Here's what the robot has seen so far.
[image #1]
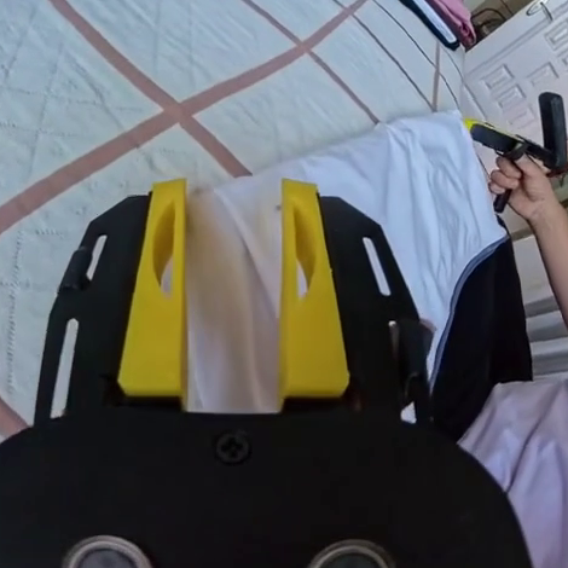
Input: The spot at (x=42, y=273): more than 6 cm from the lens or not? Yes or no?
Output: yes
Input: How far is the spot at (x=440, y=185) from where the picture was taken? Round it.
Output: approximately 35 cm
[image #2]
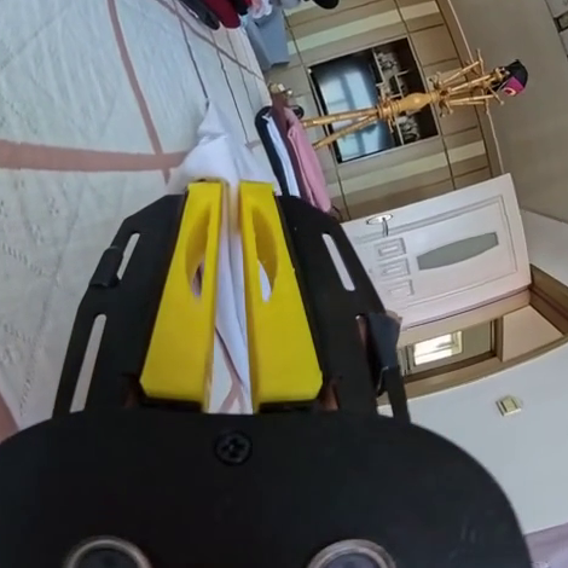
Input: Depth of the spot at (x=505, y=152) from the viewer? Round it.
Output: approximately 317 cm
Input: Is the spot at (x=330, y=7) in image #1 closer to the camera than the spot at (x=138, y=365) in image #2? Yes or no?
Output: no
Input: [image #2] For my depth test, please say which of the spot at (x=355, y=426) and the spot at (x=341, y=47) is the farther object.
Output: the spot at (x=341, y=47)
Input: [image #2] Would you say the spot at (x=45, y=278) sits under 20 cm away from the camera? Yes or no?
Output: yes
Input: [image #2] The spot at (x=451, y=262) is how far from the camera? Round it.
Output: approximately 236 cm
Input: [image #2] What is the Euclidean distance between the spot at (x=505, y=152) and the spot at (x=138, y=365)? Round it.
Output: approximately 418 cm
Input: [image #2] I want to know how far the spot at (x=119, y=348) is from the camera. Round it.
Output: approximately 7 cm
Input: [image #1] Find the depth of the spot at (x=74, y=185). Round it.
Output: approximately 14 cm
